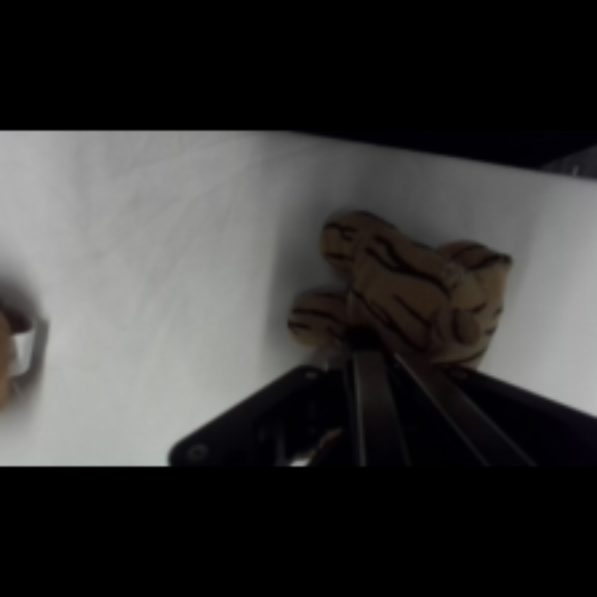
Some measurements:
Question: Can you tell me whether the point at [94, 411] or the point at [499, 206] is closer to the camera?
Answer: The point at [499, 206]

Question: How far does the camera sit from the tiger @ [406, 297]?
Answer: 5.4 inches

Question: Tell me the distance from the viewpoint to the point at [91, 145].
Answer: 6.5 inches

